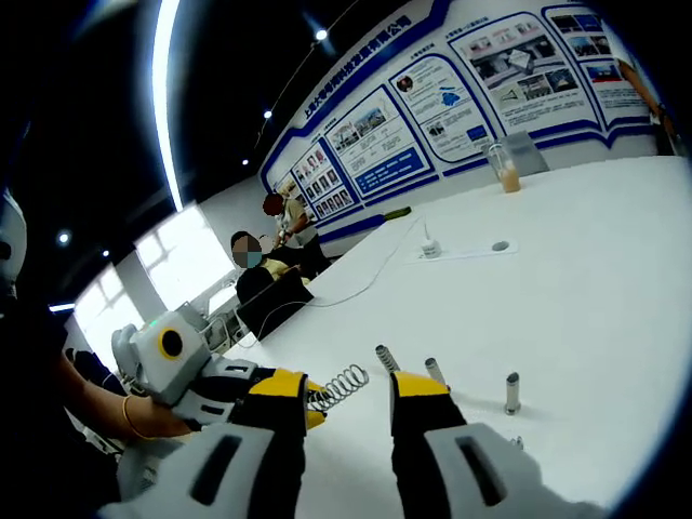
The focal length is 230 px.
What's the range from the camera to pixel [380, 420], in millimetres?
Roughly 220 millimetres from the viewpoint.

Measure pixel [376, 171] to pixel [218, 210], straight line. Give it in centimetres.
Roughly 348.8 centimetres in a straight line.

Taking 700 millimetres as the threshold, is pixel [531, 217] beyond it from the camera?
No

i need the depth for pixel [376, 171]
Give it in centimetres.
Roughly 256.9 centimetres from the viewpoint.

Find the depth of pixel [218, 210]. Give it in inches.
Pixel [218, 210] sits about 163.5 inches away.

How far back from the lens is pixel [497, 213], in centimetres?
Around 53.6 centimetres.

